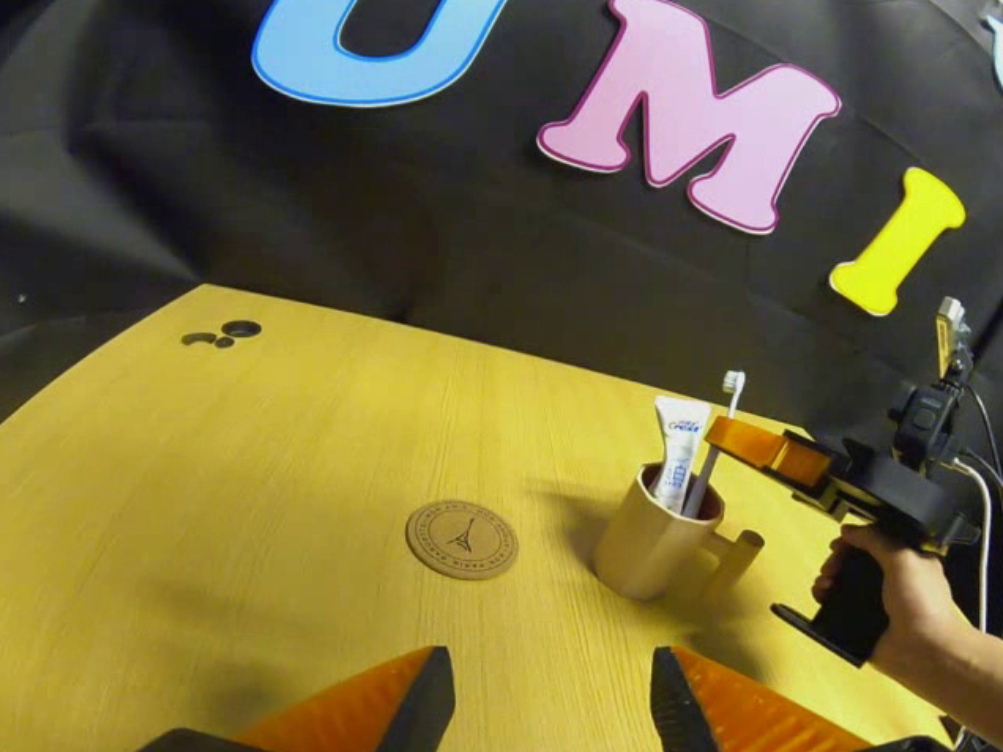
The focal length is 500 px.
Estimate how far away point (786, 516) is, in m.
0.601
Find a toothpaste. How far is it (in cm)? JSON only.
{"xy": [680, 415], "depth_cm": 39.7}
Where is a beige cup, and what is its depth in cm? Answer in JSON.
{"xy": [652, 536], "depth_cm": 37.4}
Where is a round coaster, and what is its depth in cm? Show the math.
Pixel: (462, 536)
Edges: (409, 522), (514, 557)
Size in the image = √((514 − 409)² + (557 − 522)²) = 111 px
Real size ≈ 8.9 cm
Depth = focal length × real size ÷ size in the image = 500 × 8.9 ÷ 111 = 40.1 cm
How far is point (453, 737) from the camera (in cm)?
23.9
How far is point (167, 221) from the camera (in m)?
0.493
